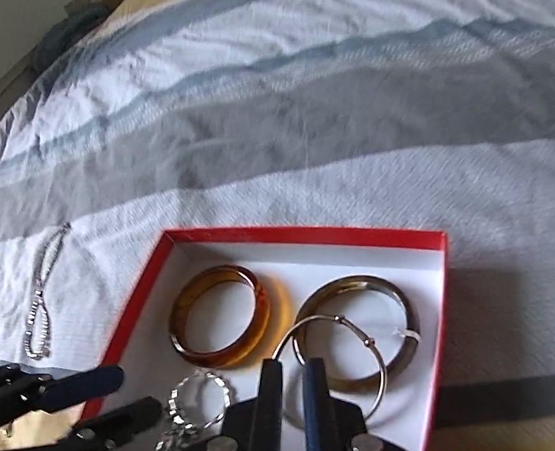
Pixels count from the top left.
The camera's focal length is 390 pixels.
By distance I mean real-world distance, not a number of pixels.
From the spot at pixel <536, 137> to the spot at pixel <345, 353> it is twenty-three centimetres.
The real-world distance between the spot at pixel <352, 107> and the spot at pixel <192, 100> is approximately twenty-three centimetres.
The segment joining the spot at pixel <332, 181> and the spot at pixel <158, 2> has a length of one hundred twenty-two centimetres.
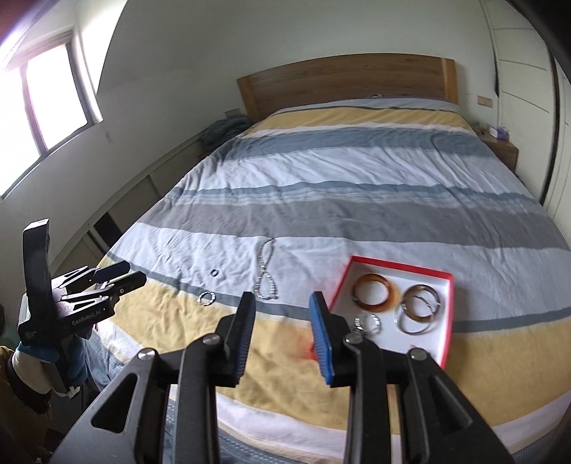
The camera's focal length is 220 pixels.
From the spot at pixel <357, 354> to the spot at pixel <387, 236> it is forty-four centimetres.
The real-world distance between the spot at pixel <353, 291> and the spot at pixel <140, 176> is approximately one hundred sixty-four centimetres.
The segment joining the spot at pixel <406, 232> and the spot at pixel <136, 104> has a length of one hundred eighty-five centimetres.
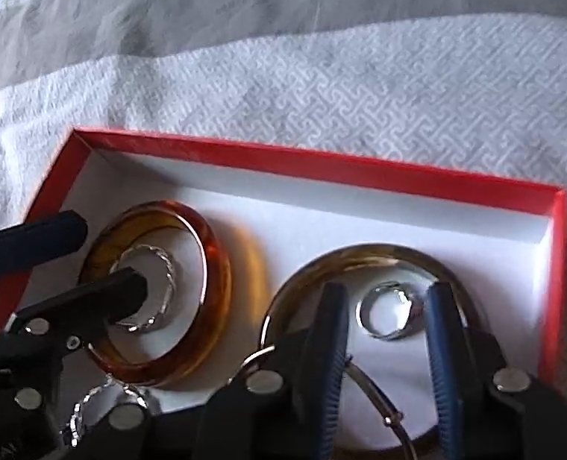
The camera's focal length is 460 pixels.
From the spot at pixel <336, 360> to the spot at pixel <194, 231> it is ten centimetres.
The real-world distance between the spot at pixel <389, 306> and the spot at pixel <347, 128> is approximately eight centimetres.
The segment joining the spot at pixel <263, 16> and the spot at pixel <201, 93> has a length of six centimetres.
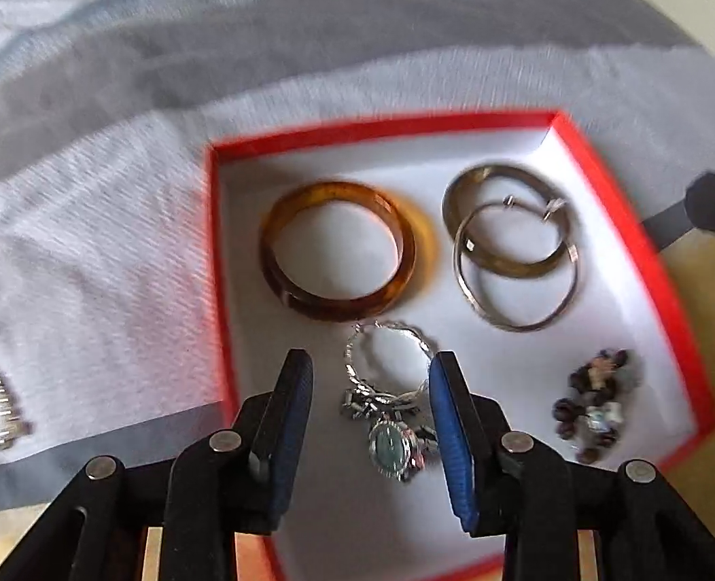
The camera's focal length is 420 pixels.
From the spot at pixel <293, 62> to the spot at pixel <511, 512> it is twenty-nine centimetres.
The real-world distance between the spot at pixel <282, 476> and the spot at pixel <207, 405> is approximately nine centimetres.
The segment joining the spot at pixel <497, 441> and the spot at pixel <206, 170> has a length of sixteen centimetres.
